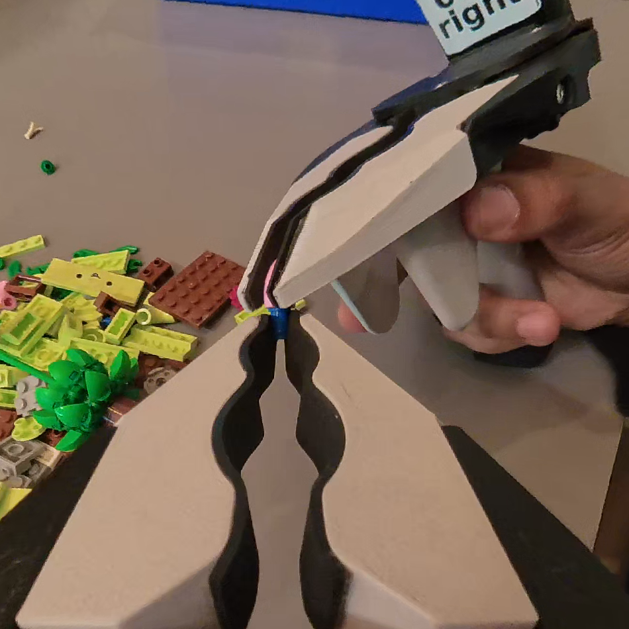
### In three-dimensional space, how far apart are the spot at (383, 520) and the spot at (195, 579)?
28 mm

### Which is further into the scene, the spot at (414, 602) or the spot at (67, 21)?
the spot at (67, 21)

### the depth at the spot at (265, 617)?
186 mm

### What distance separates the spot at (195, 579) from the camera?
64 mm

